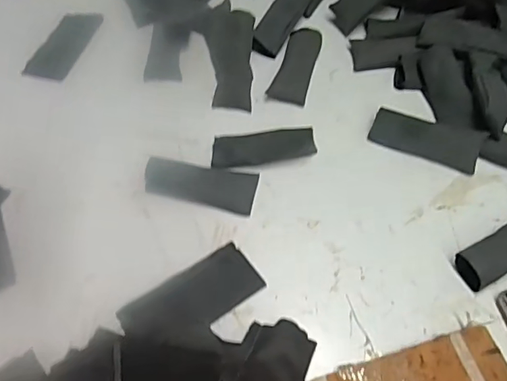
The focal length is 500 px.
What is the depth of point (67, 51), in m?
0.61
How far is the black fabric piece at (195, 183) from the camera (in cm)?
47.5
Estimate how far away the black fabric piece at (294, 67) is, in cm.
55.0
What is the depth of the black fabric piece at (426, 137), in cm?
48.8
